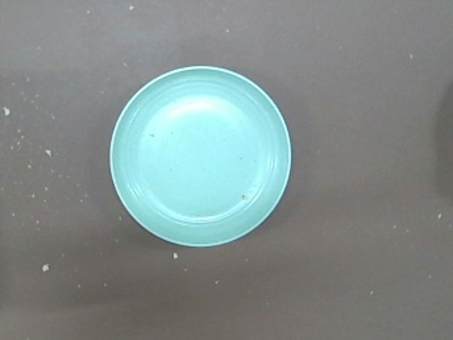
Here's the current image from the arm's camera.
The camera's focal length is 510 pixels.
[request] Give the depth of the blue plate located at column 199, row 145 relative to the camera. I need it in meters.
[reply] 0.575
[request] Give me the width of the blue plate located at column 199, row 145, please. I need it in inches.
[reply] 7.8
